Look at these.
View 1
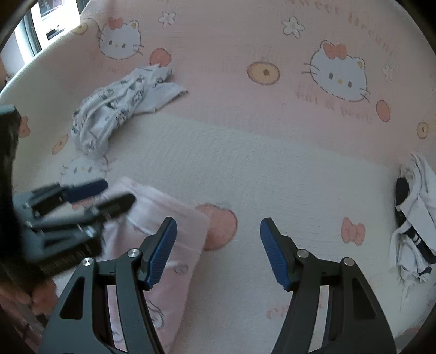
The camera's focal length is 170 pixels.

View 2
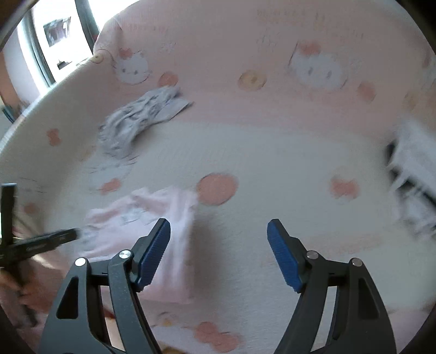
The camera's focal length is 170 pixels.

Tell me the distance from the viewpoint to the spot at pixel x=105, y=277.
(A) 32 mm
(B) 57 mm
B

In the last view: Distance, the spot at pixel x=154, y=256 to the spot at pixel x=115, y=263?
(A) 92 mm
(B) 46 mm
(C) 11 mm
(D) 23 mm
D

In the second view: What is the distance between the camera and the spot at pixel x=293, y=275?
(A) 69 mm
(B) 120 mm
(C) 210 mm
A

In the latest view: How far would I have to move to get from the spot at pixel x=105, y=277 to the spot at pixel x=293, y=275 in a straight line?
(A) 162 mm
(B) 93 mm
B

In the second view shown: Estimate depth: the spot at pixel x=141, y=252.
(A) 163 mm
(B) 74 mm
B

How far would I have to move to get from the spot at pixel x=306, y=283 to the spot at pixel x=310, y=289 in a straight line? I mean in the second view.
3 mm

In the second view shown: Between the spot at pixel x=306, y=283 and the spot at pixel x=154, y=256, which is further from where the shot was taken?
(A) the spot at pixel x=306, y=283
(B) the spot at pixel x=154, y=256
B

